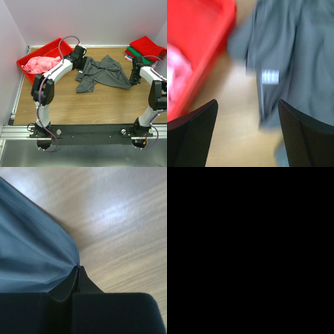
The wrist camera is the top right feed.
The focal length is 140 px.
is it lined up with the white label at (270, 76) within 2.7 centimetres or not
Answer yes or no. no
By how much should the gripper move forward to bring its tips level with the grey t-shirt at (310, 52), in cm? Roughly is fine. The grey t-shirt at (310, 52) is 11 centimetres ahead.
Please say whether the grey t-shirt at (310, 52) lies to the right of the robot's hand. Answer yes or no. yes
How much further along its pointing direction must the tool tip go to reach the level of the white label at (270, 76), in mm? 87 millimetres ahead.
